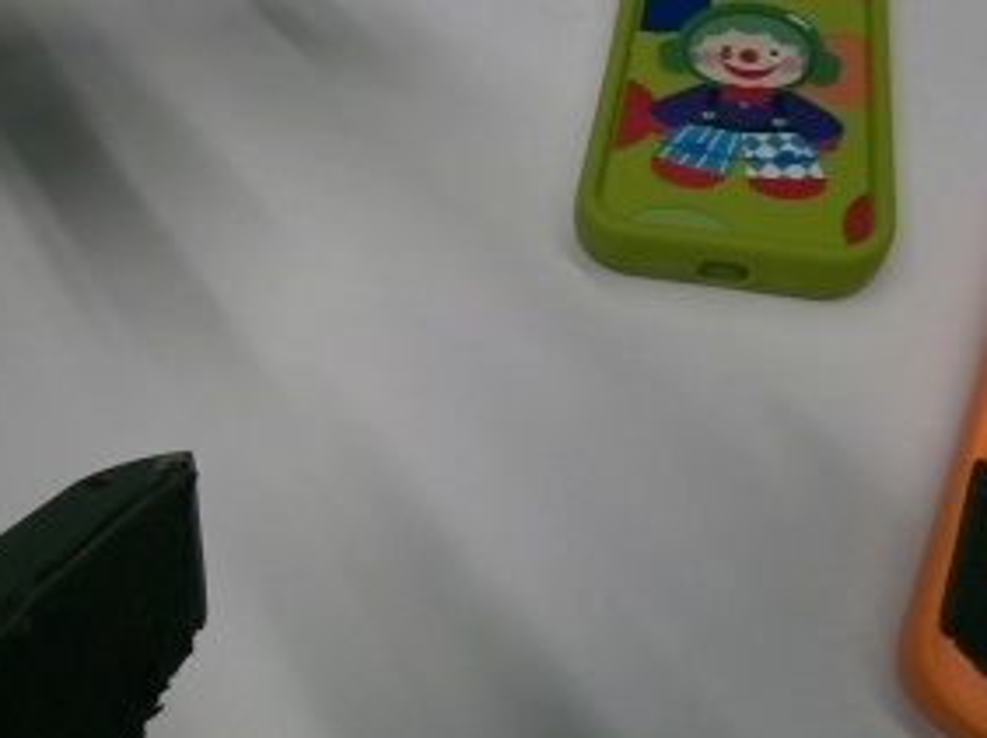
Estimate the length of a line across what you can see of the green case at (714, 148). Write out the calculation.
Real size ≈ 7.4 cm
Endpoints: (589, 148), (890, 148)
Apparent size = 890 - 589 = 301 px
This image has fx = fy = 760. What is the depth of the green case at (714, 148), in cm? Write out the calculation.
Depth = focal length * real size / apparent size = 760 * 7.4 / 301 = 18.7 cm
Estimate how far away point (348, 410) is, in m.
0.18
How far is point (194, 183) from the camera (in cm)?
21.8
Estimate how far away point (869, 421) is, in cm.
16.5
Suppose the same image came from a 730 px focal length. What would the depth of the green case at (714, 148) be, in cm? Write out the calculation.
Depth = focal length * real size / apparent size = 730 * 7.4 / 301 = 17.9 cm
